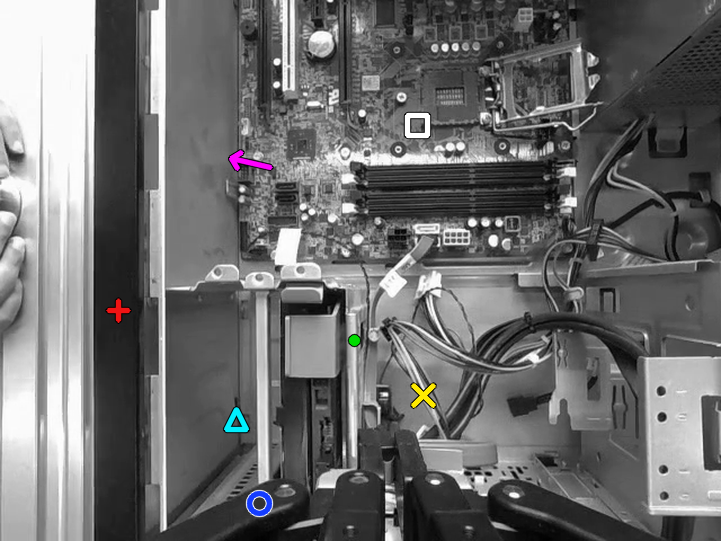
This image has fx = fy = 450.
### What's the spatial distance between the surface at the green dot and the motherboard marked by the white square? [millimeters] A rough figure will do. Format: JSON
{"value_mm": 195}

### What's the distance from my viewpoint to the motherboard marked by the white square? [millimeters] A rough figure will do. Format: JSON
{"value_mm": 326}

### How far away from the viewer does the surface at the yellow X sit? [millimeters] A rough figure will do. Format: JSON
{"value_mm": 260}

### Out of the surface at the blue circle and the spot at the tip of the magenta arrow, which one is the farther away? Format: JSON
{"value": "spot at the tip of the magenta arrow"}

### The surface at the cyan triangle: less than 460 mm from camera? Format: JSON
{"value": true}

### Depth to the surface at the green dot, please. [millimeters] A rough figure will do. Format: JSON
{"value_mm": 196}

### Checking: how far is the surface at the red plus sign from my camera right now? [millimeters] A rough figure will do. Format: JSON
{"value_mm": 177}

